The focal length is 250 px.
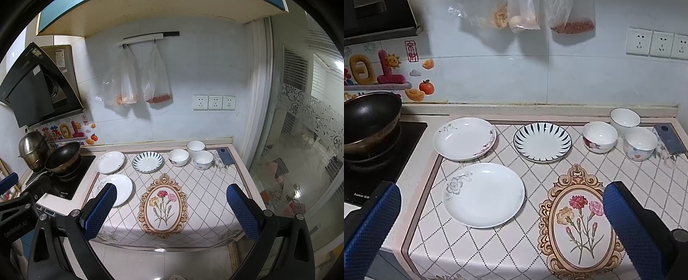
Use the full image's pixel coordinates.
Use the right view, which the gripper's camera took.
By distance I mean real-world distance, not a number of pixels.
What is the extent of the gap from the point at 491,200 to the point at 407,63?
1.852 ft

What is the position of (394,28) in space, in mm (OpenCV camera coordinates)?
(-369, -330, 629)

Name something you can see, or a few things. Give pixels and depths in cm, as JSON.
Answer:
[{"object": "white plate", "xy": [483, 194], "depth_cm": 64.3}, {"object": "floral plate", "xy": [465, 138], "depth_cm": 82.0}, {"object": "blue-striped plate", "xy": [542, 141], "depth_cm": 80.2}, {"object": "patterned mat", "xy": [640, 171], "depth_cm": 67.8}]

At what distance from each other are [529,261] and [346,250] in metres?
0.496

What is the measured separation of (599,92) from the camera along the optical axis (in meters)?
0.839

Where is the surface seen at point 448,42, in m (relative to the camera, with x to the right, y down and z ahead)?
(-0.218, -0.316, 0.742)

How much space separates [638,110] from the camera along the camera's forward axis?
86.8 centimetres

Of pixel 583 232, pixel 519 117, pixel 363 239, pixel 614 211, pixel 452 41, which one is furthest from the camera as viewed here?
pixel 519 117

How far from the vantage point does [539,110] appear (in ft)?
2.920

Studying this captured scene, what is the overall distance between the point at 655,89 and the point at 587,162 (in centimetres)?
40.7

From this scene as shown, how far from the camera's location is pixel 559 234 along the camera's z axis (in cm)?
54.9

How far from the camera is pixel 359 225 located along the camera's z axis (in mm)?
80

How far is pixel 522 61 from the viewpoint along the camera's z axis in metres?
0.779

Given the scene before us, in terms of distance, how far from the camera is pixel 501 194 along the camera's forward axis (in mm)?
645

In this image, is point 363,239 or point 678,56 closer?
point 363,239

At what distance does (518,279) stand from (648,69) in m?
0.771

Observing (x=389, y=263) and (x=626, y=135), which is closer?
(x=389, y=263)

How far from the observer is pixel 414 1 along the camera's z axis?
0.644 m
